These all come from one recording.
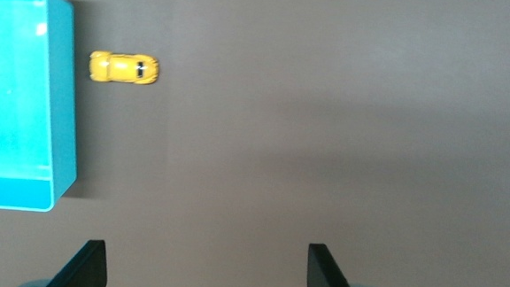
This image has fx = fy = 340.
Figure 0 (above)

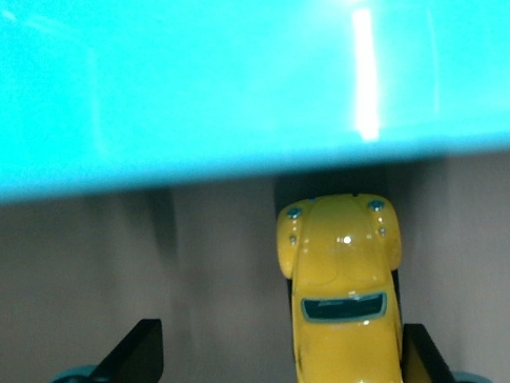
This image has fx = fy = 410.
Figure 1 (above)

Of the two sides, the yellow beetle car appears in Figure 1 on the right.
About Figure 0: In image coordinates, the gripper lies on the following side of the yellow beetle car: right.
